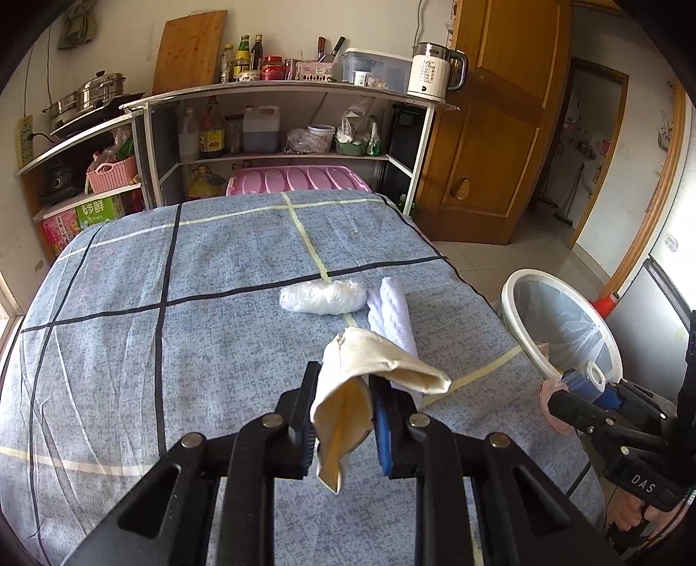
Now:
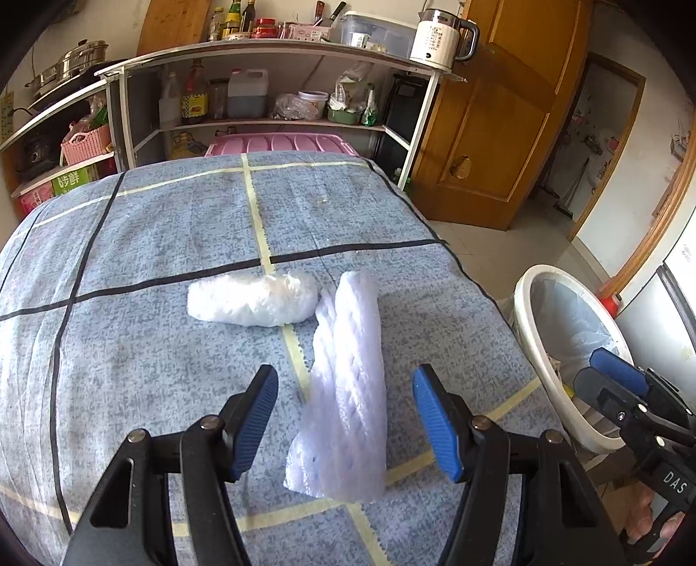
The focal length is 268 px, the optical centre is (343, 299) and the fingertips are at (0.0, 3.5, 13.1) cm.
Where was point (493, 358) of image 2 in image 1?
[484, 332]
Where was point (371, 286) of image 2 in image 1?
[400, 287]
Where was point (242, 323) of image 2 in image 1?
[319, 312]
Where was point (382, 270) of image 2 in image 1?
[403, 278]
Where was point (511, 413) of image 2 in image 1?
[501, 368]
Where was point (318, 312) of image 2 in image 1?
[369, 303]
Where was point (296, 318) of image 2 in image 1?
[355, 307]
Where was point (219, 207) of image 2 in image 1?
[278, 237]
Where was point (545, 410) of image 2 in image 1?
[527, 367]
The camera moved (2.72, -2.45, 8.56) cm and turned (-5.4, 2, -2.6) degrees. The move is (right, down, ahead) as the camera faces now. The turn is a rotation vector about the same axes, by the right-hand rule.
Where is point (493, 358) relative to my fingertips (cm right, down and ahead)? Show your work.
In image 1: (484, 332)
Lens distortion: large, but it mostly cancels out here
With the camera's turn undone = (484, 332) rotated by (5.4, -2, 2.6) degrees = (470, 312)
Shift in y = 312 - 358 = -46 px
Pixels from centre = 312 - 299 = 13 px
Depth = (focal length * move down - pixels from centre * move ahead) / shift = (268 * (-2.45) - 13 * 8.56) / (-46) = (-656.6 - 111.28) / (-46) = -767.88 / (-46) = 16.7 cm
Right of the camera ~ 10.7 cm
Down from the camera ~ 4.2 cm
Offset = (right, down, depth) - fingertips = (10.7, 4.2, 16.7) - (0.0, 3.5, 13.1) = (10.7, 0.7, 3.6) cm
Would the fingertips close on that exact spot? no
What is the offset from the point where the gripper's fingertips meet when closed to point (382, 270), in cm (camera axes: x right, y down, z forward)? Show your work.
In image 1: (403, 278)
Lens distortion: small
With the camera's turn undone = (403, 278) rotated by (5.4, -2, 2.6) degrees = (395, 255)
Shift in y = 255 - 270 = -15 px
Pixels from centre = 255 - 299 = -44 px
Depth = (focal length * move down - pixels from centre * move ahead) / shift = (268 * (-2.45) - (-44) * 8.56) / (-15) = (-656.6 - (-376.64)) / (-15) = -279.96 / (-15) = 18.7 cm
Right of the camera = (x - centre x) * depth / focal length = (382 - 343) * 18.7 / 268 = 2.7 cm
Down from the camera = (y - centre y) * depth / focal length = (270 - 299) * 18.7 / 268 = -2.0 cm
Offset = (right, down, depth) - fingertips = (2.7, -2.0, 18.7) - (0.0, 3.5, 13.1) = (2.7, -5.5, 5.6) cm
Would the fingertips close on that exact spot? no
